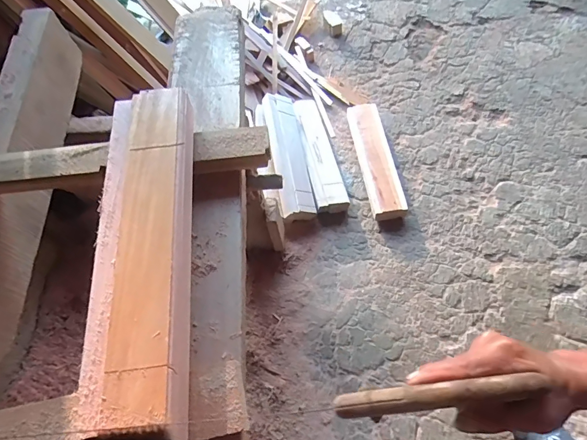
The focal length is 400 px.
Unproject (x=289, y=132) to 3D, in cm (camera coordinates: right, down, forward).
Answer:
(-1.3, -30.4, 142.1)

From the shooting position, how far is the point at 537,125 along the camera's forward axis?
59.32 inches

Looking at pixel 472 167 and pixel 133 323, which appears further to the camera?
pixel 472 167

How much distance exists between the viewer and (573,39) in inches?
67.58

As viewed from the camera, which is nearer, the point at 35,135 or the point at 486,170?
the point at 35,135

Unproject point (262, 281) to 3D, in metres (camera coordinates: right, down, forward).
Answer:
(-0.098, 0.199, 1.267)

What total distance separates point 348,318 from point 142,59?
3.399ft

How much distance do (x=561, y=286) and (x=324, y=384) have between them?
78.1cm

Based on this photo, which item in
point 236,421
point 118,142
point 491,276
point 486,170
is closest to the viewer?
point 236,421

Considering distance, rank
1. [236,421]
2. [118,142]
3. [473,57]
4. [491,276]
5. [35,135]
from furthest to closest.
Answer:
[473,57]
[491,276]
[35,135]
[118,142]
[236,421]

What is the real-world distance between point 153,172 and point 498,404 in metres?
0.476

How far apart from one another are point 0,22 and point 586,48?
6.757 ft

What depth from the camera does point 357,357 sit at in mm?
1147

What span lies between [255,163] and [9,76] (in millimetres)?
541

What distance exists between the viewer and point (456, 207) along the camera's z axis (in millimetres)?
1365

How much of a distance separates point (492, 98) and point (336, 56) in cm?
66.6

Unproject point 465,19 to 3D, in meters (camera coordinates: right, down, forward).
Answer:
(0.761, -0.886, 1.796)

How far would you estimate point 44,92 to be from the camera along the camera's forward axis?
2.650 ft

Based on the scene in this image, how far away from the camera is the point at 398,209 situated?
1.312 m

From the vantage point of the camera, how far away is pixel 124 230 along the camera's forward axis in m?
0.512

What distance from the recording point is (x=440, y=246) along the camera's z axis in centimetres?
129.7

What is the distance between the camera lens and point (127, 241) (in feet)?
1.653

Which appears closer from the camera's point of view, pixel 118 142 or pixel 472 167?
pixel 118 142
